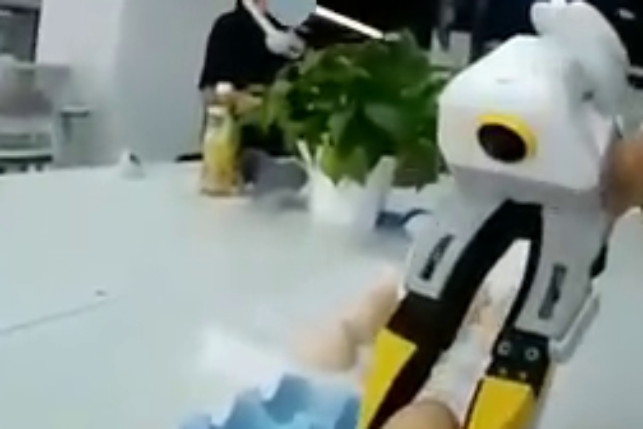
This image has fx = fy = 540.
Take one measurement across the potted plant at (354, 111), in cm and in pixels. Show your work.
True size ≈ 28.1 cm
Endpoints: (310, 53), (410, 185)
Apparent size = √((410 - 310)² + (185 - 53)²) = 166 px
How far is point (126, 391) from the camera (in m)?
0.352
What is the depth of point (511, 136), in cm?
19.7
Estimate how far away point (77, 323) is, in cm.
44.2
